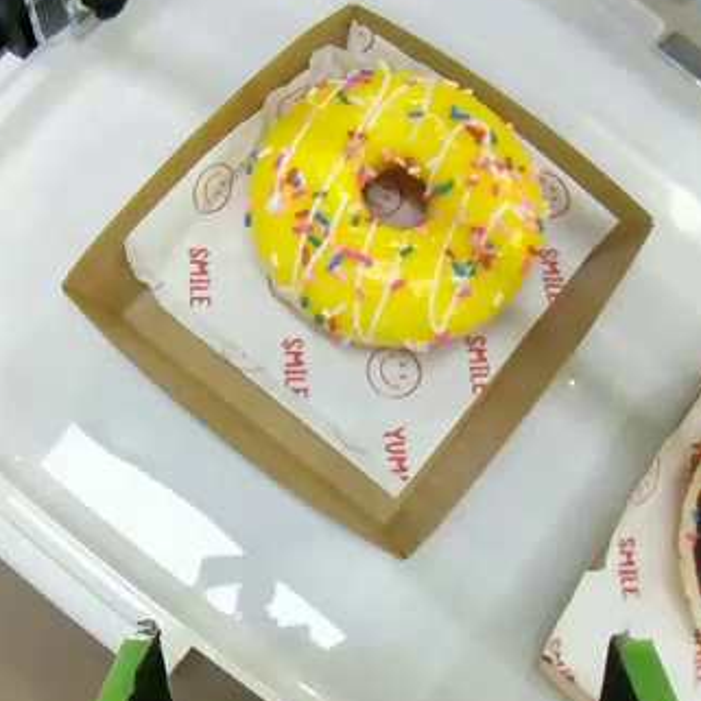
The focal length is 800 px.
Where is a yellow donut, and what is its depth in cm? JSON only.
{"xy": [383, 287], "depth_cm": 23.0}
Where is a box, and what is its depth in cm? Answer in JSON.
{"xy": [116, 300], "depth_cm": 24.2}
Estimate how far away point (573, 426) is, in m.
0.260
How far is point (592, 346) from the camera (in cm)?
26.5
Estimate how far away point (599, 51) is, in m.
0.289
